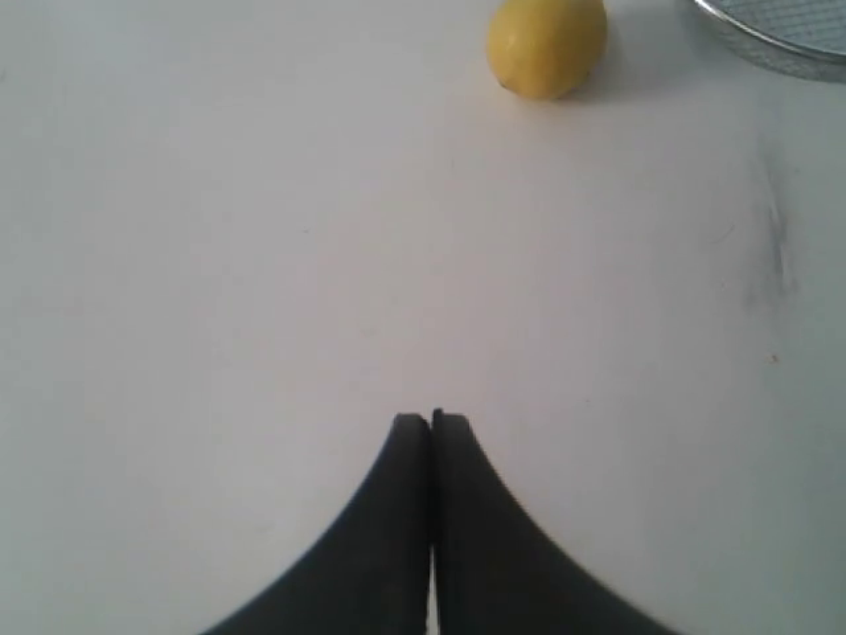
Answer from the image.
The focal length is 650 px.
Could you tell me the side and height adjustment to line the gripper up with the lemon at (x=547, y=46)? A rough figure will do.
right 6 cm; up 7 cm
If the end effector travels 20 cm straight along where it's pointed, does it stop short of the lemon at (x=547, y=46)? Return a boolean.
true
